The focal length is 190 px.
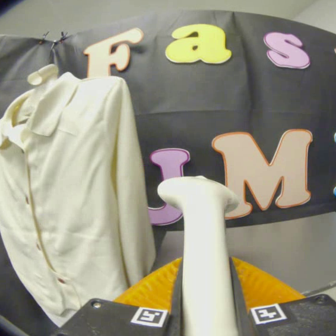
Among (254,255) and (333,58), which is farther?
(333,58)

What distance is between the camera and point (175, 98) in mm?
588

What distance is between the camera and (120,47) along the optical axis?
0.590 metres

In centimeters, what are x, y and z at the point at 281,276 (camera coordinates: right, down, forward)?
(17.6, 20.7, 23.2)

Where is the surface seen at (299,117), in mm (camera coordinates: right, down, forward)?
(431, -209, 528)

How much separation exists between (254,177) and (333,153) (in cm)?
33.5

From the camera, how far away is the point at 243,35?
53.5 cm

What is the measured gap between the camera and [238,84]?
55.5 centimetres

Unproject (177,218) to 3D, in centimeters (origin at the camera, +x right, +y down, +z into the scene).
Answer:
(2.6, 18.7, 61.7)

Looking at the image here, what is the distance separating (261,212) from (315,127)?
39.7 cm

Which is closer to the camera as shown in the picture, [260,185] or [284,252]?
[284,252]

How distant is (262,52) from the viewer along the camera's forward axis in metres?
0.529

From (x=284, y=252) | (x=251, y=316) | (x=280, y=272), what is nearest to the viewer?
(x=251, y=316)

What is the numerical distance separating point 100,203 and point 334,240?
48.1cm

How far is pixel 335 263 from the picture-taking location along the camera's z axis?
0.686ft

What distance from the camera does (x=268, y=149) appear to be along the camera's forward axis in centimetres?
55.5

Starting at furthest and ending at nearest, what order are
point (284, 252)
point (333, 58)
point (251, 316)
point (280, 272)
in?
point (333, 58) → point (284, 252) → point (280, 272) → point (251, 316)

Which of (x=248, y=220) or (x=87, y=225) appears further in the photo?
(x=248, y=220)

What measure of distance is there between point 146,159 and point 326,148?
0.627 m

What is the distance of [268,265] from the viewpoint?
0.897 ft

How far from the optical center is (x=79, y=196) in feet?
0.888

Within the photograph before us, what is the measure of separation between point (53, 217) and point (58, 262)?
10.2cm

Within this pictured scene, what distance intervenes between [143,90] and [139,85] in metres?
0.030
